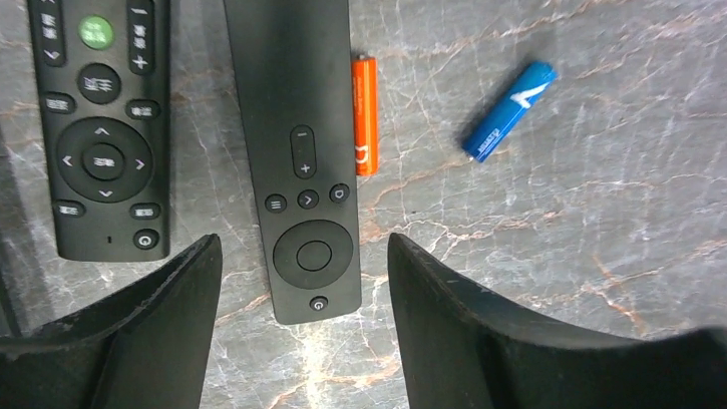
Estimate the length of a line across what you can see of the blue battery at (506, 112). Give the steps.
Actual size: about 4.2 cm
Edges: (471, 155), (548, 64)
Apparent size = sqrt((548 - 471)^2 + (155 - 64)^2) = 119 px
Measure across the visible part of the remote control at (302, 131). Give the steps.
Actual size: about 3.7 cm
Edges: (245, 138), (352, 125)
Apparent size = sqrt((352 - 245)^2 + (138 - 125)^2) = 108 px
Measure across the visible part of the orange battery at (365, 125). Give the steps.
Actual size: about 4.4 cm
Edges: (363, 55), (368, 175)
Apparent size = sqrt((368 - 363)^2 + (175 - 55)^2) = 120 px
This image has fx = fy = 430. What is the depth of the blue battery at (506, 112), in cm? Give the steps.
Distance from the camera = focal length * actual size / apparent size = 430 * 4.2 / 119 = 15.2 cm
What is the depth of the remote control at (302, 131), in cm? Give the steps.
Distance from the camera = focal length * actual size / apparent size = 430 * 3.7 / 108 = 14.7 cm
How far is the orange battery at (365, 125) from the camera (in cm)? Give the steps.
Distance from the camera = focal length * actual size / apparent size = 430 * 4.4 / 120 = 15.8 cm
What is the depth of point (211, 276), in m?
0.133
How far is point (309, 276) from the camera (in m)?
0.175
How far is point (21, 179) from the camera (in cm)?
15.1
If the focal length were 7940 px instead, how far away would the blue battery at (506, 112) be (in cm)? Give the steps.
Distance from the camera = focal length * actual size / apparent size = 7940 * 4.2 / 119 = 280.2 cm
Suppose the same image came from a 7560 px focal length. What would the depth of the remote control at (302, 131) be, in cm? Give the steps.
Distance from the camera = focal length * actual size / apparent size = 7560 * 3.7 / 108 = 259.0 cm
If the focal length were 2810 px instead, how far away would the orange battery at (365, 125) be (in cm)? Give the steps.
Distance from the camera = focal length * actual size / apparent size = 2810 * 4.4 / 120 = 103.0 cm
